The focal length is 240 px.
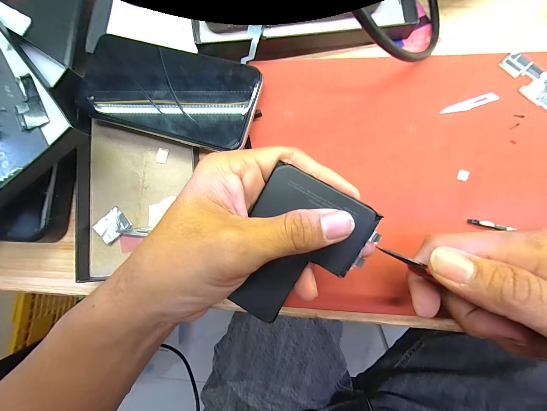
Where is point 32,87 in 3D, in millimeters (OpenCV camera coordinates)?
(-176, -86, 175)

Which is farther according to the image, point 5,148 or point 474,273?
point 5,148

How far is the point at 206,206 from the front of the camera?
0.385 ft

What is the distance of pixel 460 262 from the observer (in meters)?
0.115

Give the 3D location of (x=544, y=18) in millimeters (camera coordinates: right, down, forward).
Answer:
(212, -146, 188)

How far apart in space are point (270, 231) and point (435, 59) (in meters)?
0.193

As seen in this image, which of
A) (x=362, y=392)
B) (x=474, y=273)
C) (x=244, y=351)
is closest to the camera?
(x=474, y=273)

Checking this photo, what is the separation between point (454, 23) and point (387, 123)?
0.344ft

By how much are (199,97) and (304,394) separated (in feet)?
1.147

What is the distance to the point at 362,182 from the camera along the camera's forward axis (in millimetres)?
181

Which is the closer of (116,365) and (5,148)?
(116,365)

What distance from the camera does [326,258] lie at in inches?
5.42

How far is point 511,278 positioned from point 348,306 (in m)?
0.098

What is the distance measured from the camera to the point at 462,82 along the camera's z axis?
0.596ft

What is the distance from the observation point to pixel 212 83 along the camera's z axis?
180mm

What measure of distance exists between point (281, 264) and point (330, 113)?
0.125 metres

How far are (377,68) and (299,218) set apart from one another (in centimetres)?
15.0

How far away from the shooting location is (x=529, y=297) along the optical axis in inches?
3.86

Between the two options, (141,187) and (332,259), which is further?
(141,187)

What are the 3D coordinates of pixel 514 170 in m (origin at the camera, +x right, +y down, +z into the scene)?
(0.173, -0.026, 0.172)

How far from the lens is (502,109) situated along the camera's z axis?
6.99 inches

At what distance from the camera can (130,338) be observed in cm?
12.2

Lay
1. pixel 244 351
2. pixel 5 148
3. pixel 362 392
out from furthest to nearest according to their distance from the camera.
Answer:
1. pixel 362 392
2. pixel 244 351
3. pixel 5 148
